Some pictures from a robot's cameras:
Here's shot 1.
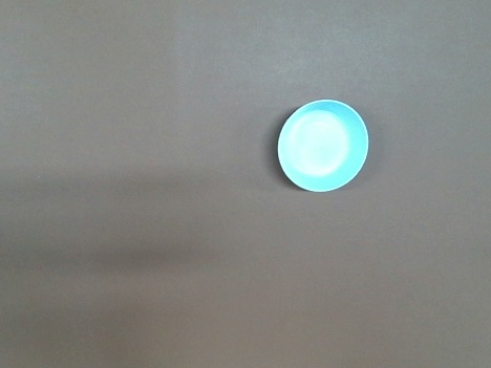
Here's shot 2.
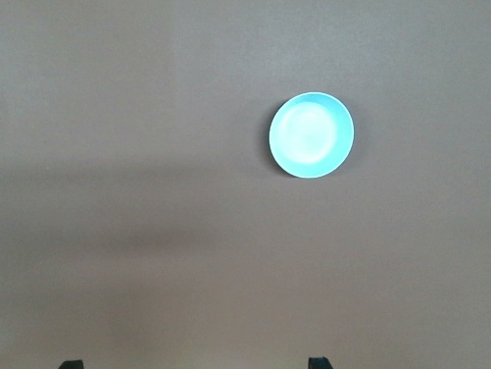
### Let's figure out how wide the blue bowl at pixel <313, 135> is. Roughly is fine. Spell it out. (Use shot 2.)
twelve centimetres

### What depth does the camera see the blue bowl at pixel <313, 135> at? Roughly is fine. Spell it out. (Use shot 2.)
fifty-eight centimetres

